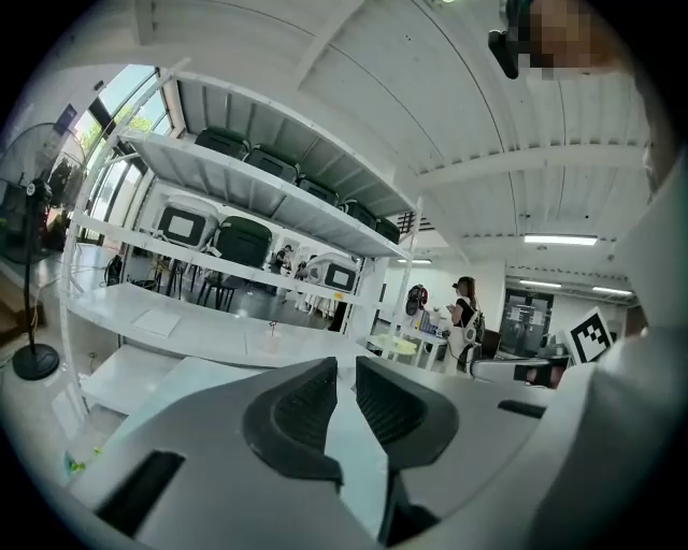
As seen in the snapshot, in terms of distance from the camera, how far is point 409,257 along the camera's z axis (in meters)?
1.238

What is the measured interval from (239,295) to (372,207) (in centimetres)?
330.1

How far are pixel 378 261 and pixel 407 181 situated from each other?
4.243 feet

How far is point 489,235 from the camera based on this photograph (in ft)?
8.912

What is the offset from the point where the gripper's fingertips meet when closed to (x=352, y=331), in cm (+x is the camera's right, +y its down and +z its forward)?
(7.3, 52.5, 153.2)

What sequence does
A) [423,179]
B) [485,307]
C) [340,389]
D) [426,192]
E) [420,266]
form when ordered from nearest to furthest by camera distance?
[340,389] → [423,179] → [426,192] → [485,307] → [420,266]

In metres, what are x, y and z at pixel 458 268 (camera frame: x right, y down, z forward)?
(3.239, -0.232, 4.056)

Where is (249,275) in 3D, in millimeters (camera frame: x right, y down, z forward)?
(-397, -3, 628)

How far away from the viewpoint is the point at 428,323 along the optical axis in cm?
217.3

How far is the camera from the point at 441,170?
1.744 metres

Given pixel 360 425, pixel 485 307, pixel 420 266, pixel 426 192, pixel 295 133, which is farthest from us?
pixel 420 266

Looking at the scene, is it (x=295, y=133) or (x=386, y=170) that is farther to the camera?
(x=386, y=170)

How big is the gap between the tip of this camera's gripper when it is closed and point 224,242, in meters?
0.868

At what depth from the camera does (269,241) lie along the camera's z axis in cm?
85.5

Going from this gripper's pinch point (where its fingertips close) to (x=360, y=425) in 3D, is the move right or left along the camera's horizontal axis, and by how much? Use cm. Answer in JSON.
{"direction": "right", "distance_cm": 4.3}

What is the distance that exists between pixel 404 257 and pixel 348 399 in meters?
1.027

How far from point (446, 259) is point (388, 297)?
218.4cm

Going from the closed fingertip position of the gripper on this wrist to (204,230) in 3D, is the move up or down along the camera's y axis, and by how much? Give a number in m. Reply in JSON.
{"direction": "up", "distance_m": 0.273}

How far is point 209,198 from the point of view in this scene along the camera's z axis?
92.5 cm

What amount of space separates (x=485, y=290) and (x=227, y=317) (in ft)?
16.766

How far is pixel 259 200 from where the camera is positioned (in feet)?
2.957

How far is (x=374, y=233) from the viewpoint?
1.007 m

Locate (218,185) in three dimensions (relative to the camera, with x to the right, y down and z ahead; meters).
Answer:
(-0.767, -0.557, 0.769)

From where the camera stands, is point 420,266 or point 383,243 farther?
point 420,266

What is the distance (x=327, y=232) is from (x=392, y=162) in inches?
56.73

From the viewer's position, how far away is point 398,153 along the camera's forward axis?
178.0 cm

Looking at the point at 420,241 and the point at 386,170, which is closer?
the point at 386,170
